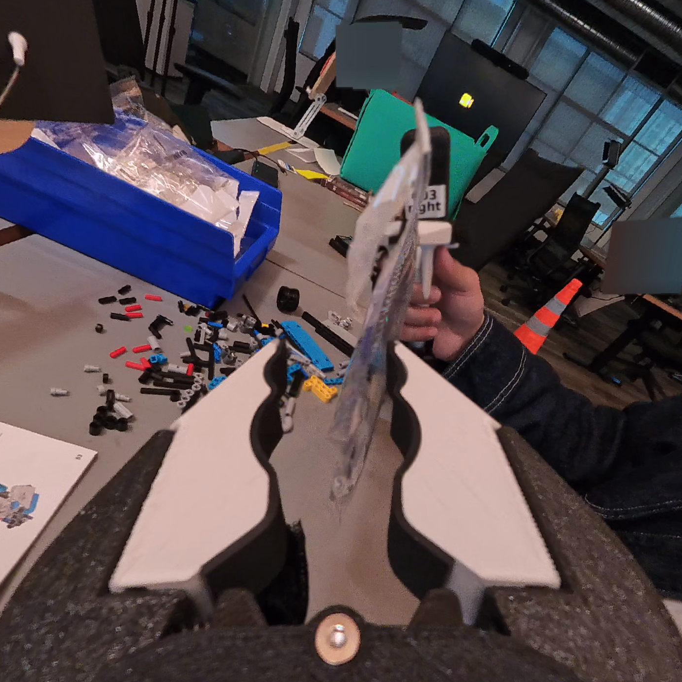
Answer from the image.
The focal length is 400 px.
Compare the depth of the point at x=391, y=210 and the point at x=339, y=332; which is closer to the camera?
The point at x=391, y=210
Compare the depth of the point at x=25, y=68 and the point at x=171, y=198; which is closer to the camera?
The point at x=25, y=68
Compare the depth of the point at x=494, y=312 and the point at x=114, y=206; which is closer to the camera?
The point at x=114, y=206
